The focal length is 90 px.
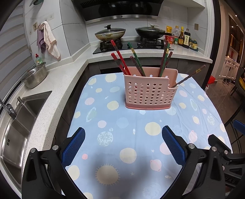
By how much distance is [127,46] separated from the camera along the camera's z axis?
2.626 feet

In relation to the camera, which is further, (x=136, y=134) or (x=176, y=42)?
(x=176, y=42)

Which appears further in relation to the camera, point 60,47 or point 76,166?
point 60,47

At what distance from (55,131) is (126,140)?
270 mm

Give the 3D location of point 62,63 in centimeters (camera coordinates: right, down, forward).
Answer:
(-52.8, -31.7, 65.9)

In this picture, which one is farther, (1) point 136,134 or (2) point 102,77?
(2) point 102,77

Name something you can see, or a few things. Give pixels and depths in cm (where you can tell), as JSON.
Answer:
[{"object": "steel bowl", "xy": [34, 75]}, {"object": "pink perforated utensil holder", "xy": [151, 93], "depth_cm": 29.6}, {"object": "blue tablecloth", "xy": [122, 122], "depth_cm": 32.0}, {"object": "sink", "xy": [20, 122]}]

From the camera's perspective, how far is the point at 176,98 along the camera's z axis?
1.231ft

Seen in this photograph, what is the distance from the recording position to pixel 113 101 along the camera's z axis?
0.39 meters

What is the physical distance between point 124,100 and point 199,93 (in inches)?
16.33

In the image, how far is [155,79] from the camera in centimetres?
25.5

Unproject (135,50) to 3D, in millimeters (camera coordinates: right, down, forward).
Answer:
(108, -403, 702)

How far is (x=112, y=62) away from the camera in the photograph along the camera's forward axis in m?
0.72

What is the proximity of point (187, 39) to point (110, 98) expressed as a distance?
1.15 m

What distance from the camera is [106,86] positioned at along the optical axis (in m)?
0.47

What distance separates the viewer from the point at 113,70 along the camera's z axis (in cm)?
77.8

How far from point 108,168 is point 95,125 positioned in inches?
6.06

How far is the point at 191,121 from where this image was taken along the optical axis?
11.36 inches
